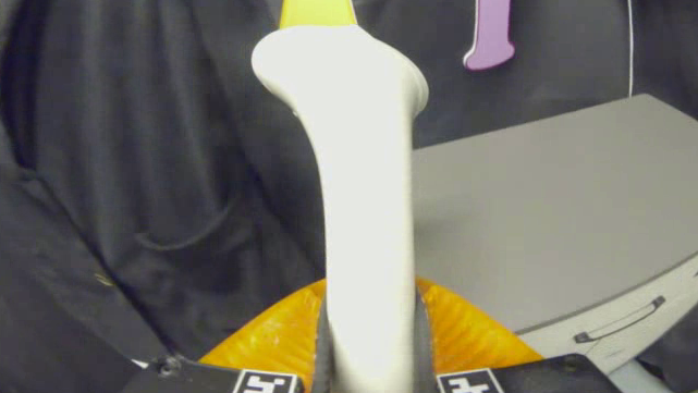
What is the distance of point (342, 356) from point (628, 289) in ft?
0.827

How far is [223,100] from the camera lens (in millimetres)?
230

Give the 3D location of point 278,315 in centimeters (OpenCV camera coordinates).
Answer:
(-2.5, 4.9, 11.6)

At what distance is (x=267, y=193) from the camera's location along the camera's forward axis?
0.284 meters

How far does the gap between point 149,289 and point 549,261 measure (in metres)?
0.367

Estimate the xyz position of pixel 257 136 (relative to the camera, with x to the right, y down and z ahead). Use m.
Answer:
(-0.070, -0.050, 0.257)

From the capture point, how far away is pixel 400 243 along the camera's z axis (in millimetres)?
128

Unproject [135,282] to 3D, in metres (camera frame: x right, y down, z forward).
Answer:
(-0.207, 0.105, 0.285)

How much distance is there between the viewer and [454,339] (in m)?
0.098

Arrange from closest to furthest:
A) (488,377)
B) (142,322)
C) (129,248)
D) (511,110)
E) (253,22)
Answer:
(488,377) → (253,22) → (129,248) → (142,322) → (511,110)

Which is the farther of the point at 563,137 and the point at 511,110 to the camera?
the point at 511,110

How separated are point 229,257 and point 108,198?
0.384 feet

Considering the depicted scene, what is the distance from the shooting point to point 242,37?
0.716 ft

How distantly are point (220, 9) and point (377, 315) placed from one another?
0.234 meters

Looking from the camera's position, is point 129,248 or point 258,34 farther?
point 129,248

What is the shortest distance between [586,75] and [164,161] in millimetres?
909

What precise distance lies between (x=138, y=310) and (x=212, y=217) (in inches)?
7.10

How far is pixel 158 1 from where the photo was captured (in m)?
0.178

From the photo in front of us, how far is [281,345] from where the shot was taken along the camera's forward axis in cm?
9.8

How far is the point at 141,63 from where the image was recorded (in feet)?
0.642

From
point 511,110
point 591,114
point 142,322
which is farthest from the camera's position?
point 511,110

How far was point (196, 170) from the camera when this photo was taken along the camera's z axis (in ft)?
0.782

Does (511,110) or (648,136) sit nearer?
(648,136)
